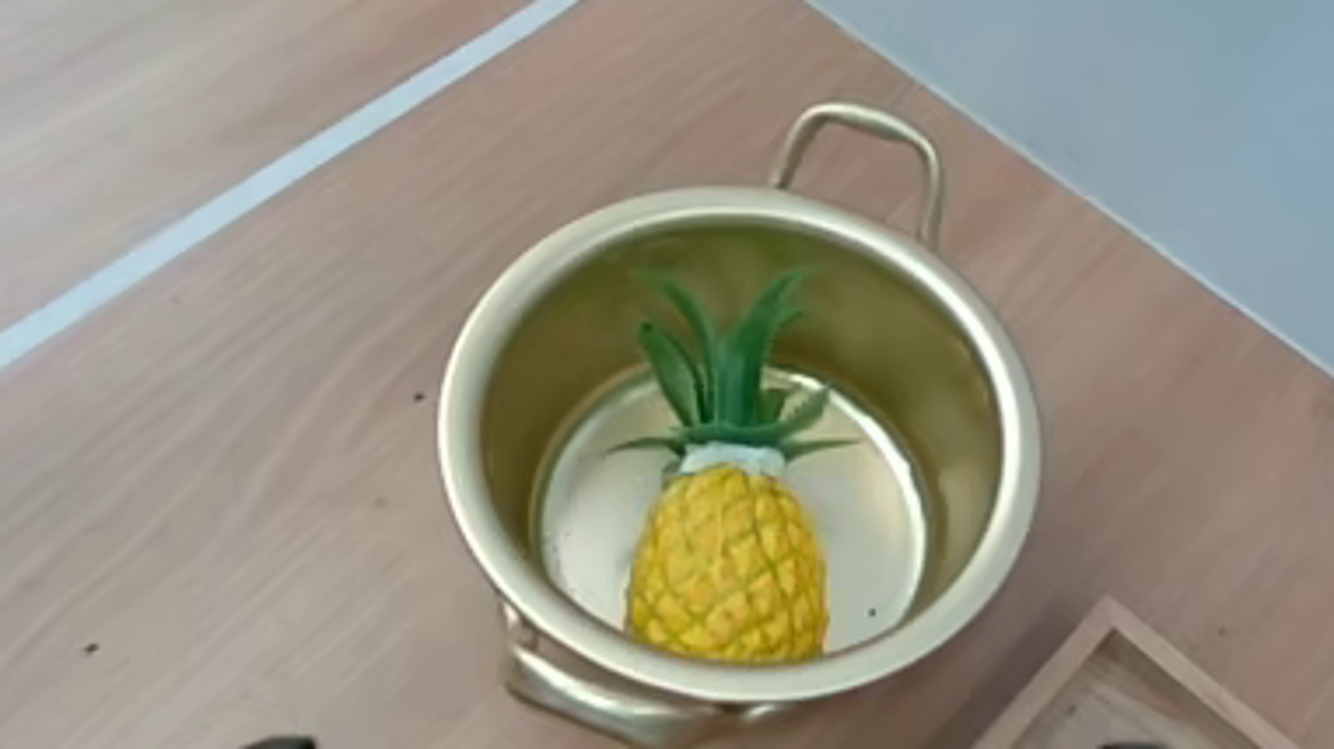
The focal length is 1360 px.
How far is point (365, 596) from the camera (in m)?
0.407
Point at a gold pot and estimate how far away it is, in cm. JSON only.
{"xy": [922, 509], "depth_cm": 43.5}
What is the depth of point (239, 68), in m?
0.508
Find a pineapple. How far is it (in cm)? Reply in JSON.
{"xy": [730, 568], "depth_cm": 36.3}
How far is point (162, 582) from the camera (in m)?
0.401
